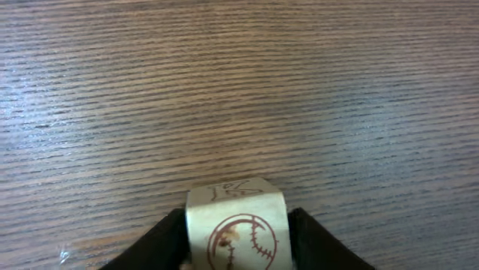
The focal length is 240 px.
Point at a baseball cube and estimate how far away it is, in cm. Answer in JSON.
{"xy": [236, 214], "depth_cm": 7.6}
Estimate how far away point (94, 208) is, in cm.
9.7
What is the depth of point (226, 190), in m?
0.09
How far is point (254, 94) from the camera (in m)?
0.11
